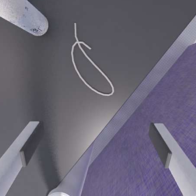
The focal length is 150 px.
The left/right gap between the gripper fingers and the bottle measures 14.5 cm to the left.
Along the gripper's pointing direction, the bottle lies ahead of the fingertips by 19.6 cm.
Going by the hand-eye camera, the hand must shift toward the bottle up.
